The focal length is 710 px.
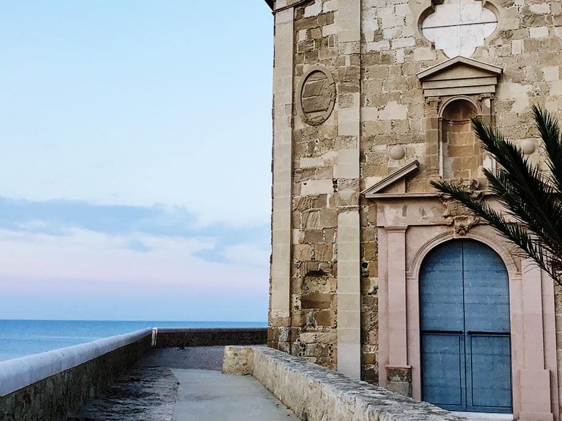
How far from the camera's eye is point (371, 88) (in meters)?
13.5

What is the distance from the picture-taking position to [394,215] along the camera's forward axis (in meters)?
13.0

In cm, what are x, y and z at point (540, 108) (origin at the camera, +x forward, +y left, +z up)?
(1253, -464, 182)

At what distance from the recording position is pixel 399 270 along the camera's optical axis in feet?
42.1

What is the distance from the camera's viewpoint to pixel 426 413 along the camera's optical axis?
5.26 metres

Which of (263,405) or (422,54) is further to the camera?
(422,54)

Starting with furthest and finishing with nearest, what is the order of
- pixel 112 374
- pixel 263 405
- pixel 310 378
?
1. pixel 112 374
2. pixel 263 405
3. pixel 310 378

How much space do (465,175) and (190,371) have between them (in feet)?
23.4

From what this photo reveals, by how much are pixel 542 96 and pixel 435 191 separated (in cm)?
259

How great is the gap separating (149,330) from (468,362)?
12.0 metres

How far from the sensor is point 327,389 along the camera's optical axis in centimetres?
732

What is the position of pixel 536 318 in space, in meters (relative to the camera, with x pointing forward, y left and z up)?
(12.12, -4.41, -1.87)

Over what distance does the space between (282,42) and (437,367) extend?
23.5ft

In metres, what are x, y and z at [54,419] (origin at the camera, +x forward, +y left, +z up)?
(7.08, 2.25, -2.08)

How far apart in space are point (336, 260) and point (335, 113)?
2.86 metres

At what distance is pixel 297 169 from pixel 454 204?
320 centimetres

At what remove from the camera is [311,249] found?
44.8 ft

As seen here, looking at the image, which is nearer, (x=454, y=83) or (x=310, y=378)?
(x=310, y=378)

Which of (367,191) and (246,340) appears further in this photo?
(246,340)

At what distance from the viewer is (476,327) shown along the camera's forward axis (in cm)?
1256

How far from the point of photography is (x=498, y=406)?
12.2 m

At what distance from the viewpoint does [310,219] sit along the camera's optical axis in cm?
1376

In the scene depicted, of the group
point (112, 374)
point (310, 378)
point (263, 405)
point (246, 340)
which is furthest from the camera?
point (246, 340)
